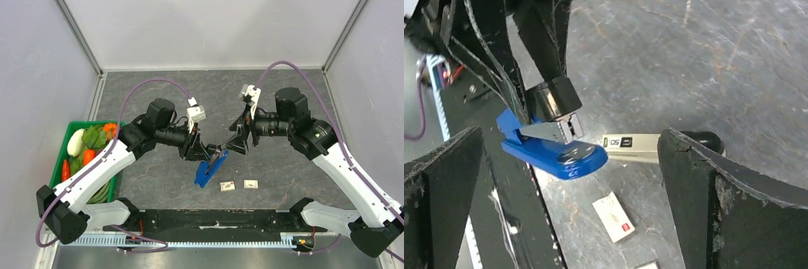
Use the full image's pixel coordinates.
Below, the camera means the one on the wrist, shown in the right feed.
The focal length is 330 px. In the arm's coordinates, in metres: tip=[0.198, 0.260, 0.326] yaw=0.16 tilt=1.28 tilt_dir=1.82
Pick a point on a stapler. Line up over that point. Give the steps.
Stapler: pixel (559, 155)
Going straight down, the gripper lands at: (604, 162)
Gap right in the picture ≈ -0.035 m
Gap up in the picture ≈ 0.009 m
Picture right, in the arm's axes = (cos(yaw), sin(yaw)) = (cos(0.16), sin(0.16)) = (0.987, 0.159)
Picture up, in the arm's axes = (-sin(yaw), cos(yaw)) = (-0.159, 0.987)
Move = gap right * picture right + gap up * picture up = -0.035 * (0.987, 0.159) + 0.009 * (-0.159, 0.987) = (-0.036, 0.003) m
Target = tip + move = (0.198, 0.260) + (-0.036, 0.003) = (0.162, 0.263) m
Distance to move = sqrt((-0.036)^2 + 0.003^2) = 0.036 m
Lined up to begin with (within 0.02 m)? 0.036 >= 0.02, so no
